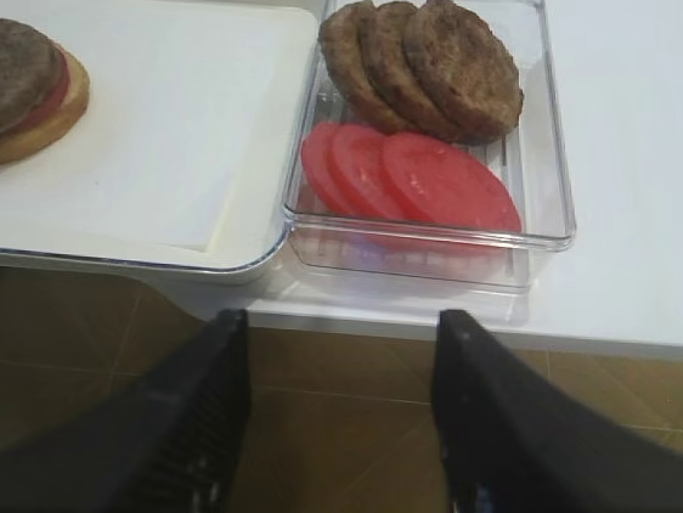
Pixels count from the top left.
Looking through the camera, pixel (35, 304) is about 46.1 inches away.
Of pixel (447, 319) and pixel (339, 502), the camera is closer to pixel (447, 319).
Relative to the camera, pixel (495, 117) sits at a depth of 13.0 inches.
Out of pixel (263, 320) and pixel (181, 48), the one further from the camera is pixel (181, 48).
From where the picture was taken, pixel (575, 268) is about 12.4 inches away.
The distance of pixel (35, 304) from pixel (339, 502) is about 27.2 inches.
